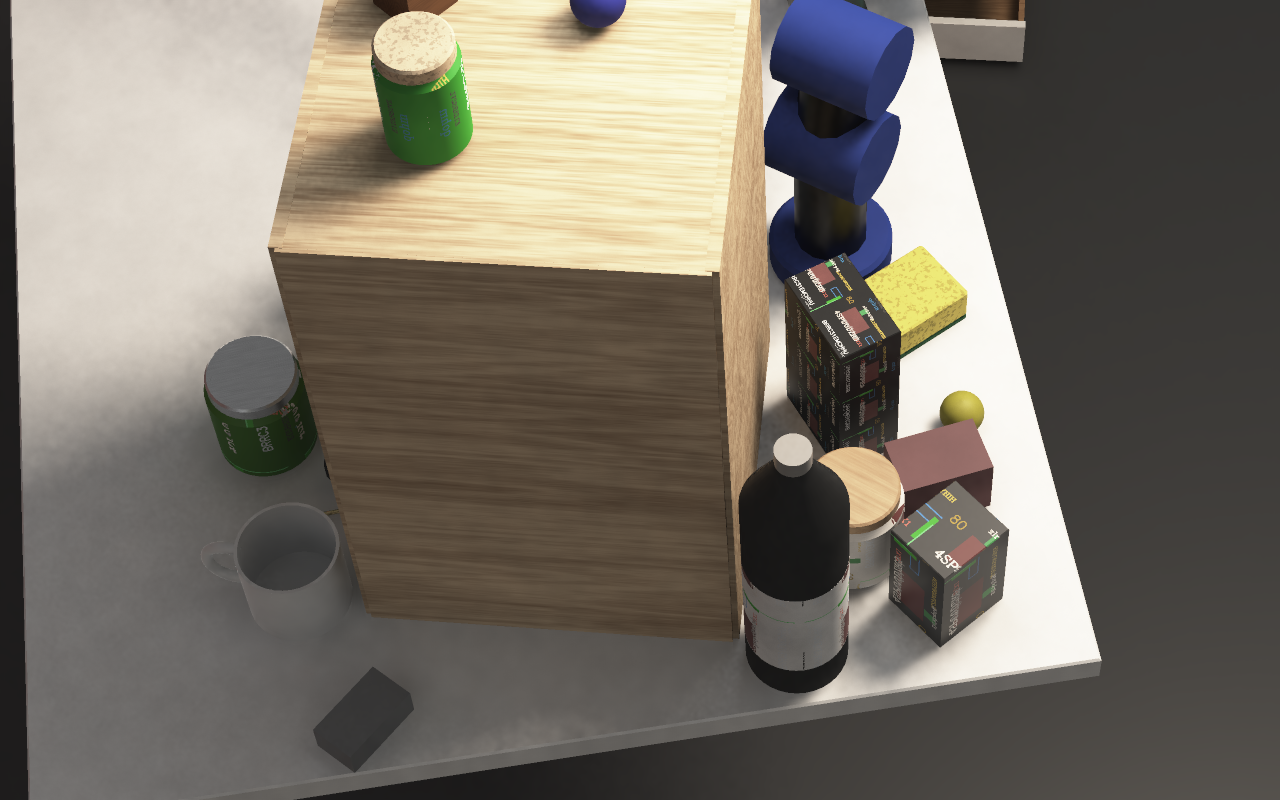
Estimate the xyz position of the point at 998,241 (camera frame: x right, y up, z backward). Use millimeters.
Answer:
(484, 214, -3840)

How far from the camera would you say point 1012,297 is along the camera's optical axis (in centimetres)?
378.6

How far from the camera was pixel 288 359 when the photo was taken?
8.228 feet

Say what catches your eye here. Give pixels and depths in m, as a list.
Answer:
- ball (961, 408): 2.521 m
- box (841, 357): 2.389 m

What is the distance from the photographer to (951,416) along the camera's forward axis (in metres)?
2.52

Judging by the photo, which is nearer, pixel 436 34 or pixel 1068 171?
pixel 436 34

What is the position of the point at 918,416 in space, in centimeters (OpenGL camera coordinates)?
(25.1, -1.5, -256.4)

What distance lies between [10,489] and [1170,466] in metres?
1.50

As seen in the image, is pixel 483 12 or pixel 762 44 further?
pixel 762 44

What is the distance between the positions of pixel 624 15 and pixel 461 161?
181 mm

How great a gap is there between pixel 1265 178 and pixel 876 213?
138.2cm

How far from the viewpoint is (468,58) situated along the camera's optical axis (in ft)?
7.01

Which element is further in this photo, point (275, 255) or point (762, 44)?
point (762, 44)

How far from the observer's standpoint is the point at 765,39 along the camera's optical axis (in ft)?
9.27

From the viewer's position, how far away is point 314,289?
6.812ft

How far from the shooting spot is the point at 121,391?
262.8 centimetres

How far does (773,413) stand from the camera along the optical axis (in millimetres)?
2575

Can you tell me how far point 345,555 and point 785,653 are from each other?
0.42 metres
